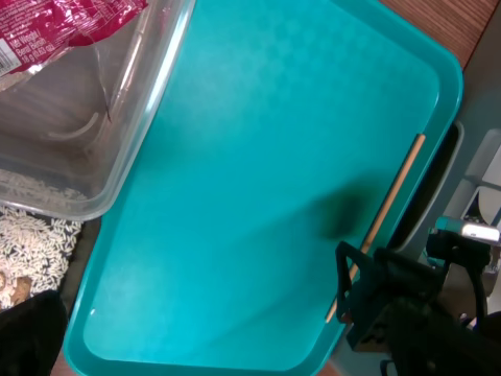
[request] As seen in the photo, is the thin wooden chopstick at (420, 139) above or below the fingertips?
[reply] above
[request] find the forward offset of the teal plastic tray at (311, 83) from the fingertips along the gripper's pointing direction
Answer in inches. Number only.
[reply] 9.8
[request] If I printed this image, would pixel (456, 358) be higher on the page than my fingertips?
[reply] no
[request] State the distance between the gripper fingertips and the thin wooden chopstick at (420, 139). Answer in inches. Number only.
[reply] 13.8
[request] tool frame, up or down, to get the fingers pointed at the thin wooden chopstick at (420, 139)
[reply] down
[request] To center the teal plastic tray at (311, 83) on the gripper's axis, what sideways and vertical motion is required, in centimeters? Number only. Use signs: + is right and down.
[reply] (+7.7, -2.3)
